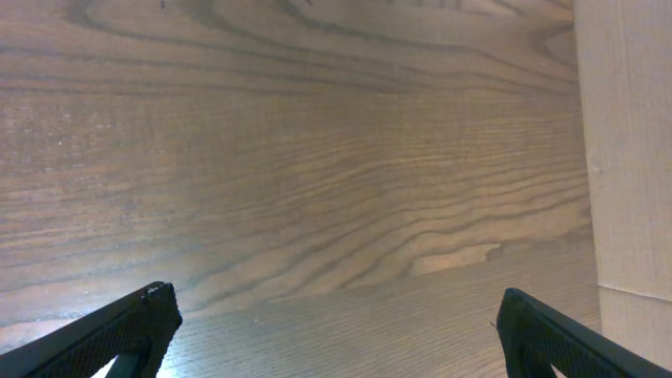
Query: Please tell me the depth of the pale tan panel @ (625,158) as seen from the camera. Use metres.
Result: 0.402
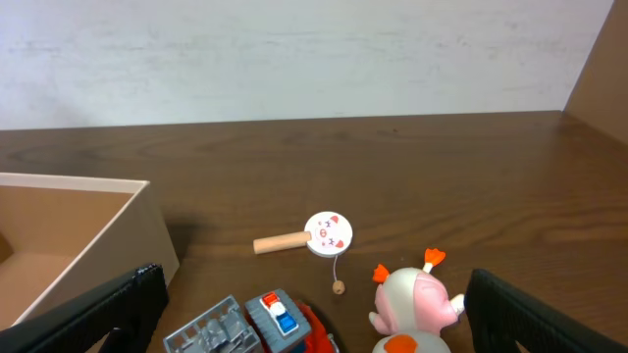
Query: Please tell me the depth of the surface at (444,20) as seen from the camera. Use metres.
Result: 0.532
